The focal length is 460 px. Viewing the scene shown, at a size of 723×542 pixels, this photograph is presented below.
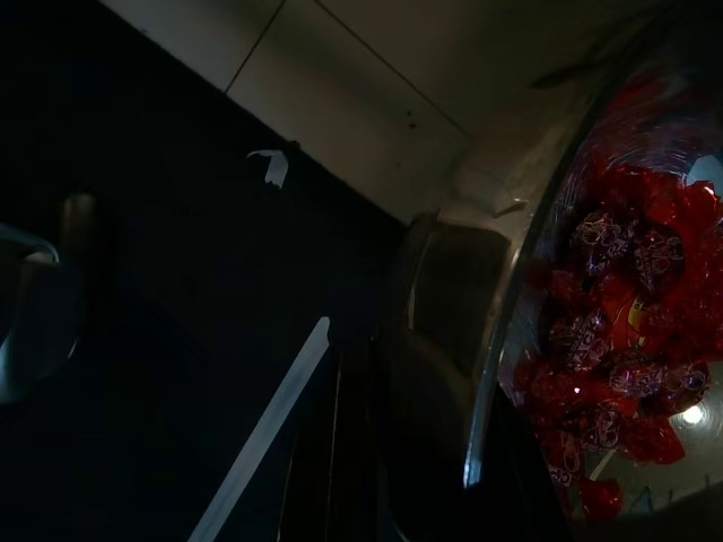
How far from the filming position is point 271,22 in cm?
63.6

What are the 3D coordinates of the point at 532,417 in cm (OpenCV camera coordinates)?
(5.9, 5.2, 15.7)

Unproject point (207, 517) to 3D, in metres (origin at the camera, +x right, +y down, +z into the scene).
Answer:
(-0.237, 0.387, 0.699)

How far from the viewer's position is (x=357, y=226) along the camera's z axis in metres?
0.702

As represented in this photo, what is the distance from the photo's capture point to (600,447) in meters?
0.186

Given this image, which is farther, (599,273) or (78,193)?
(78,193)

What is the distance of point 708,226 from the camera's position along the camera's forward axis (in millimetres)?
177

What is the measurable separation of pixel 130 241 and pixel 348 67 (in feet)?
1.255

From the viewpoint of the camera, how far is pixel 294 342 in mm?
689

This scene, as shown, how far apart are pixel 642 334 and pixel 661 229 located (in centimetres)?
4.3

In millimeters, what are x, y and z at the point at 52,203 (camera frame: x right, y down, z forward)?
(-376, -76, 554)

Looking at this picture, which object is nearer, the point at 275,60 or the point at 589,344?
the point at 589,344

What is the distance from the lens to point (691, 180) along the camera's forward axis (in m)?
0.172

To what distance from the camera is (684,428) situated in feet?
0.621

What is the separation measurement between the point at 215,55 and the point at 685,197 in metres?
0.608

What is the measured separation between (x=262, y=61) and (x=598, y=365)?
0.599 metres

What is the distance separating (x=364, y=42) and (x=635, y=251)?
22.71 inches

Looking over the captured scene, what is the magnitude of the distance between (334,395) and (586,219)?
13.8 cm

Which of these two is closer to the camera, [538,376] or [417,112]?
[538,376]

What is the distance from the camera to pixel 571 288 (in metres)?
0.177

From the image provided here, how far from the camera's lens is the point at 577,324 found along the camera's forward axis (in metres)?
0.177
